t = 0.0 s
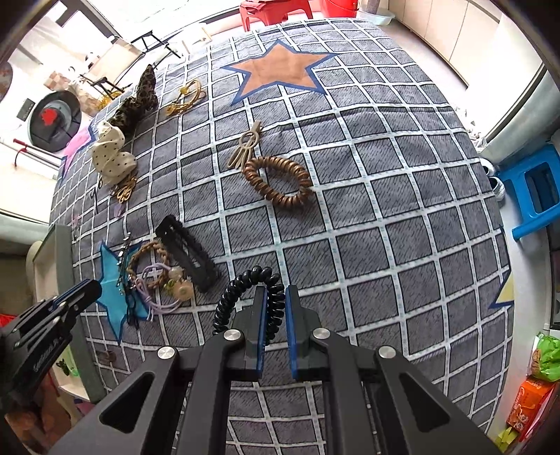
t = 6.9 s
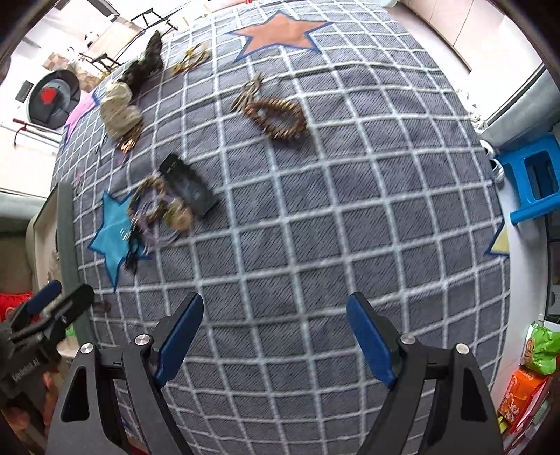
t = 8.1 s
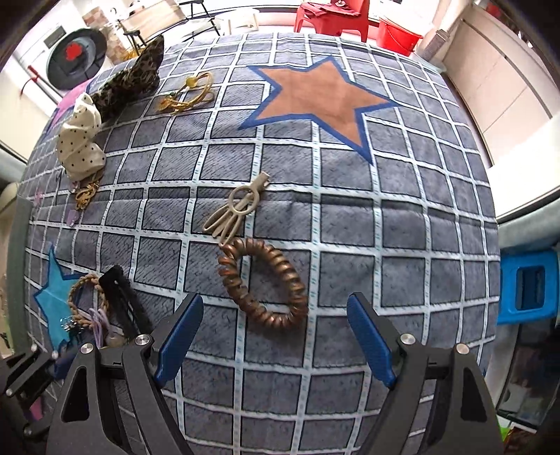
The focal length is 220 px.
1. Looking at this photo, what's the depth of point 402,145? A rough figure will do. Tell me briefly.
Approximately 6 in.
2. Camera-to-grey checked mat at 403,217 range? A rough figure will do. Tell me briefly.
5 in or so.
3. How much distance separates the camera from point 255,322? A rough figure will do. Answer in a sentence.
The depth is 5 in.
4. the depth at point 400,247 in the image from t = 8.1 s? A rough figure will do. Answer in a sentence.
It's roughly 5 in from the lens.
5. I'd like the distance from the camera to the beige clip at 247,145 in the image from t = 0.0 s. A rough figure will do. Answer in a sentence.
Its depth is about 8 in.
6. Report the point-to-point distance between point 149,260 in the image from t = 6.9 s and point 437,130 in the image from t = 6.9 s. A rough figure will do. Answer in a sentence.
The distance is about 13 in.
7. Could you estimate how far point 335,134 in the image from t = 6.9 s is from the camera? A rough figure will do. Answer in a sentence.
It's roughly 7 in from the lens.
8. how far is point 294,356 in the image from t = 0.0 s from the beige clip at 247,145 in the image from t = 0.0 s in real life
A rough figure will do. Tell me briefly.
Roughly 7 in in a straight line.
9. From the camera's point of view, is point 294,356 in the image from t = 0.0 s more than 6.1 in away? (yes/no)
no
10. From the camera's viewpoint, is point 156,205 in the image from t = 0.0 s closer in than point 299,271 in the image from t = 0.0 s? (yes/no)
no
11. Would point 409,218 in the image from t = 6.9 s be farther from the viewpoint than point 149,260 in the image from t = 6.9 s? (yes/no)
no
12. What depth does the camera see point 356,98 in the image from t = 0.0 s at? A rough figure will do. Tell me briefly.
7 in or so.
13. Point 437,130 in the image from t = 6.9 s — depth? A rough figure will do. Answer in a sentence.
I'd say 6 in.
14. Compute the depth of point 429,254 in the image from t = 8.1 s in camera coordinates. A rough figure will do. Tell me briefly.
Looks like 5 in.
